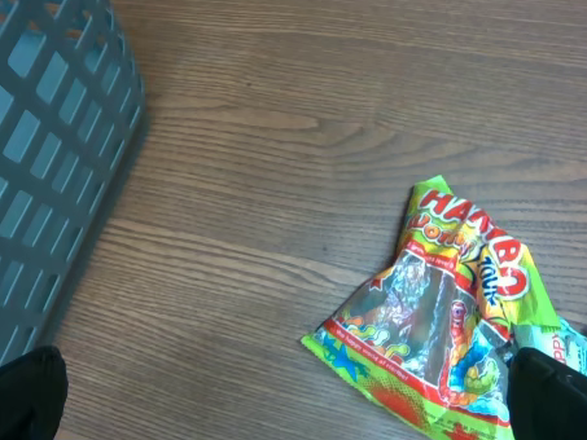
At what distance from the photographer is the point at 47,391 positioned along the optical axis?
3.03 inches

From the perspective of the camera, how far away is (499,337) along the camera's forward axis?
0.849ft

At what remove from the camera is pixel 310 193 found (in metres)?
0.34

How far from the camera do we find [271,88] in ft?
1.24

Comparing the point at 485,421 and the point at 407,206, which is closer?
the point at 485,421

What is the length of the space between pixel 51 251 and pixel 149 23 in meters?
0.26

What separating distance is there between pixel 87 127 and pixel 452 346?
26.9 centimetres

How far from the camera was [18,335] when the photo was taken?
10.06 inches

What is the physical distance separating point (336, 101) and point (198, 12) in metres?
0.17

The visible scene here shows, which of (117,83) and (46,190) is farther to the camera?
(117,83)

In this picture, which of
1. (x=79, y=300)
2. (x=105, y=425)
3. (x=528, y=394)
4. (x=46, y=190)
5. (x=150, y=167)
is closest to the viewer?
(x=528, y=394)

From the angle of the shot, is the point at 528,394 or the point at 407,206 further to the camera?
the point at 407,206

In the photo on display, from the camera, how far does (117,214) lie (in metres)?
0.35

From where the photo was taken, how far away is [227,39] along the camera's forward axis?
0.40m

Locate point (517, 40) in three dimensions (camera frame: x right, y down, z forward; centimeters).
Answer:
(19.8, -15.9, 37.5)

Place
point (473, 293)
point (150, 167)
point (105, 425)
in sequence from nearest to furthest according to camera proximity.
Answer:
1. point (473, 293)
2. point (105, 425)
3. point (150, 167)

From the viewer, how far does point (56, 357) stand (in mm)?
84

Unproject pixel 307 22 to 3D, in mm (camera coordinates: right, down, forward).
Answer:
(13, -187, 398)

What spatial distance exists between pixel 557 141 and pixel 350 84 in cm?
17.5

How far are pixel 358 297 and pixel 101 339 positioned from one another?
0.20m

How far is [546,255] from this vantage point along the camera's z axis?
0.31m

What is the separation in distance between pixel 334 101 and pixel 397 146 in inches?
2.67

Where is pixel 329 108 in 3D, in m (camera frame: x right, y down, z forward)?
(0.031, -0.097, 0.367)
